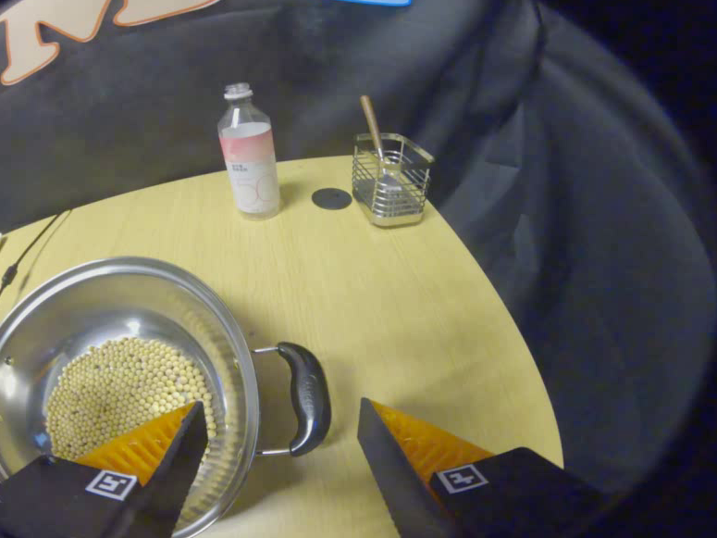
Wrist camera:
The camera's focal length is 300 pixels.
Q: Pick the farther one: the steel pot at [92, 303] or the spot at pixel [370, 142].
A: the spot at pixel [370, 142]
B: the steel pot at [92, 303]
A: A
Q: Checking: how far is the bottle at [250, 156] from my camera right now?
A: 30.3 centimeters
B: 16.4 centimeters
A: A
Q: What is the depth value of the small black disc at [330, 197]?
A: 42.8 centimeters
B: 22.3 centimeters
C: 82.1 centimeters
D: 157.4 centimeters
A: A
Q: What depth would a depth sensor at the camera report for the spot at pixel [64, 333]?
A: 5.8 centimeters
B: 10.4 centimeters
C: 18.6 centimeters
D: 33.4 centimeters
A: C
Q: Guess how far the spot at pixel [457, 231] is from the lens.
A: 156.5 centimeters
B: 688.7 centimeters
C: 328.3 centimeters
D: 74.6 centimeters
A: D
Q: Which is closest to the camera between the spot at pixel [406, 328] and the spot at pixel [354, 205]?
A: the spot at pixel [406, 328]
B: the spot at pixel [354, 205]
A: A
